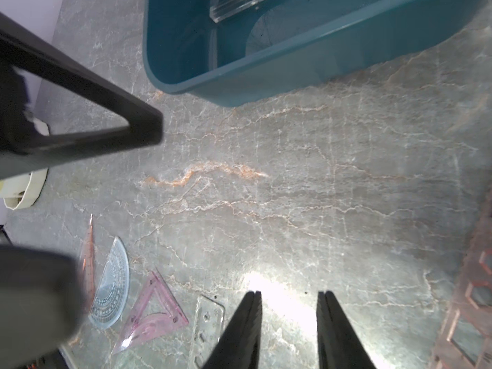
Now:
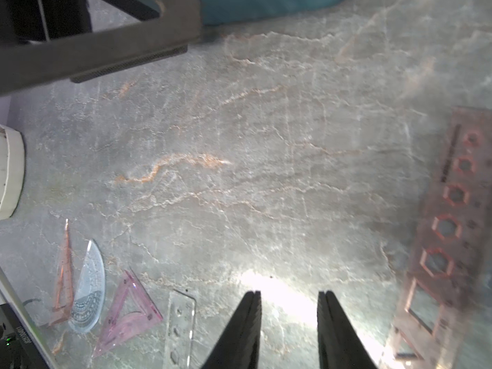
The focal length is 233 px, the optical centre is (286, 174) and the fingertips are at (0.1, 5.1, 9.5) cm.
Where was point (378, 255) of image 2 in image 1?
[421, 283]
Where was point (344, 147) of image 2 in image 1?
[389, 172]
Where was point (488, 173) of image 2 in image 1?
out of view
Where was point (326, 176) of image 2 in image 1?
[369, 199]
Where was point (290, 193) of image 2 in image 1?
[330, 212]
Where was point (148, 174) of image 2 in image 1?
[181, 179]
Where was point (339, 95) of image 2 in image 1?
[386, 121]
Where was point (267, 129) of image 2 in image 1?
[308, 147]
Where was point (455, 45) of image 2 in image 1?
out of view
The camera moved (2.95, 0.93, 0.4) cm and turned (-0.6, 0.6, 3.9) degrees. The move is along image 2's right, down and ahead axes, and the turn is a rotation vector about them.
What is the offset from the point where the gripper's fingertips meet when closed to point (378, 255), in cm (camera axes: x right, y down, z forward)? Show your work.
Match in image 1: (421, 283)
Lens distortion: small
With the camera's turn undone = (421, 283) rotated by (0.6, -0.6, -3.9) degrees = (424, 270)
Parallax in x = 424 − 378 = 46 px
Pixels from centre = 424 − 286 = 138 px
Depth = (focal length × move right − pixels from centre × move ahead) / parallax = (233 × 2.95 − 138 × 0.4) / 46 = (687.35 − 55.2) / 46 = 632.15 / 46 = 13.7 cm
Right of the camera ≈ 5.5 cm
Down from the camera ≈ 4.5 cm
Offset = (right, down, depth) − fingertips = (5.5, 4.5, 13.7) − (0.1, 5.1, 9.5) = (5.4, -0.6, 4.2) cm
Between the fingers? no
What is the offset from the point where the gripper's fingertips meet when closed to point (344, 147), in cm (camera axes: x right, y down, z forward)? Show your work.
Match in image 1: (389, 172)
Lens distortion: small
With the camera's turn undone = (389, 172) rotated by (0.6, -0.6, -3.9) degrees = (386, 163)
Parallax in x = 386 − 344 = 42 px
Pixels from centre = 386 − 286 = 100 px
Depth = (focal length × move right − pixels from centre × move ahead) / parallax = (233 × 2.95 − 100 × 0.4) / 42 = (687.35 − 40) / 42 = 647.35 / 42 = 15.4 cm
Right of the camera = (x − centre x) × depth / focal length = (344 − 286) × 15.4 / 233 = 3.8 cm
Down from the camera = (y − centre y) × depth / focal length = (147 − 174) × 15.4 / 233 = -1.8 cm
Offset = (right, down, depth) − fingertips = (3.8, -1.8, 15.4) − (0.1, 5.1, 9.5) = (3.7, -6.9, 5.9) cm
Between the fingers? no
